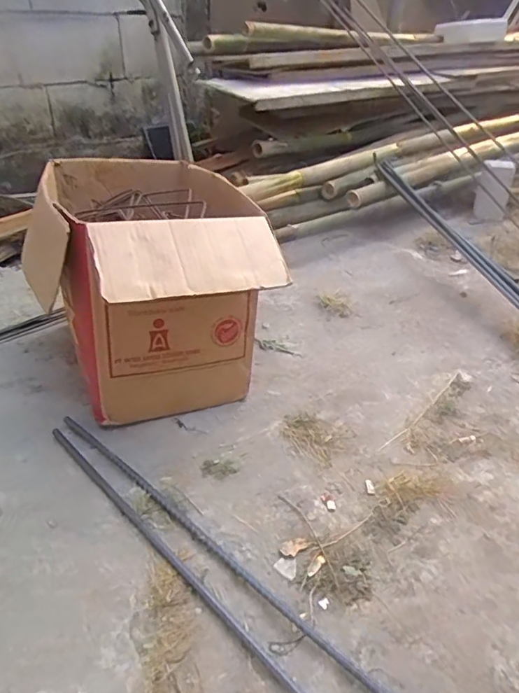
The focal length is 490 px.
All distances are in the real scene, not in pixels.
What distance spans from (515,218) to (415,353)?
110.4cm

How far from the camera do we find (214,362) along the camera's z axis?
0.794m

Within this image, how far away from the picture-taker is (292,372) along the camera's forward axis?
937 mm

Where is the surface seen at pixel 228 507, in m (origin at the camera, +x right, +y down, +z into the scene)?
(-0.042, 0.218, 0.668)

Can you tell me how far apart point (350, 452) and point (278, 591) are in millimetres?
259

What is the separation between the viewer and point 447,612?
56.3 centimetres

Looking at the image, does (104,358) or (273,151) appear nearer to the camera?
(104,358)

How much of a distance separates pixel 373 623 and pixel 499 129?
95.88 inches

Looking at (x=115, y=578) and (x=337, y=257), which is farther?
(x=337, y=257)

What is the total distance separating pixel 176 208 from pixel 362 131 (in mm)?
1325

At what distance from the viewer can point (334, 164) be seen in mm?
1595

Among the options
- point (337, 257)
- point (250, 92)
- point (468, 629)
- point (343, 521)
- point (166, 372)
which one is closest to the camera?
point (468, 629)

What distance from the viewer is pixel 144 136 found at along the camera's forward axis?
1853 millimetres

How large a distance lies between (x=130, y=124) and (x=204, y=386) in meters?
1.369

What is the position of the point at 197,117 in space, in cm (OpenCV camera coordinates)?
(-24.9, -92.2, 198.2)

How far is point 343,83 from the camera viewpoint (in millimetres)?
1835

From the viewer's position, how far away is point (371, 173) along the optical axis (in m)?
1.625

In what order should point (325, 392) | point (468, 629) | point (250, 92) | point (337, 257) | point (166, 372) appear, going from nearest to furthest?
1. point (468, 629)
2. point (166, 372)
3. point (325, 392)
4. point (337, 257)
5. point (250, 92)

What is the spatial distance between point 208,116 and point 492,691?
2.059 m

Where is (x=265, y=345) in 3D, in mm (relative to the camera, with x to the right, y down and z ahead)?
(12, -2, 1012)

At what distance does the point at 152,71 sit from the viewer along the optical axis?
5.751 ft

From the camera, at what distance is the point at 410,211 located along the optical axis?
1.685 metres

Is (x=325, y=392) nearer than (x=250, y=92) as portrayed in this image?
Yes
